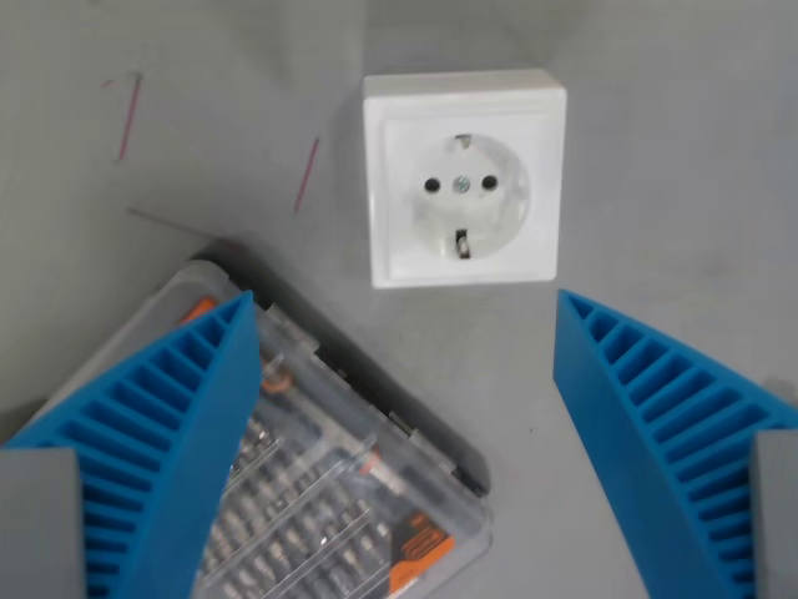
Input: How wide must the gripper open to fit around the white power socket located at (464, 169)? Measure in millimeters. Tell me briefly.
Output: About 59 mm across.
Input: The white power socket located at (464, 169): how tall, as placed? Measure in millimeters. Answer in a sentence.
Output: It's 50 mm tall.
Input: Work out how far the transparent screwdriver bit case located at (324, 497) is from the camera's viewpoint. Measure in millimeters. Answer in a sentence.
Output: I'd estimate 316 mm.
